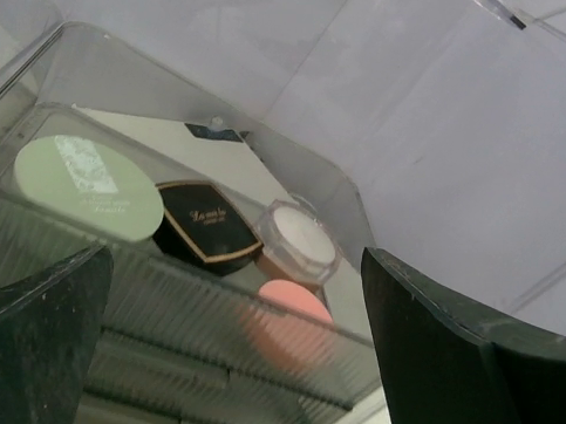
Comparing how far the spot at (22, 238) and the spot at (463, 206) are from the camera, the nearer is the spot at (22, 238).
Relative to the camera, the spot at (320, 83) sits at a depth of 74.5 centimetres.
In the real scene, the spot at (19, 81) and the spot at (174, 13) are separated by 33.3 centimetres, point to point.
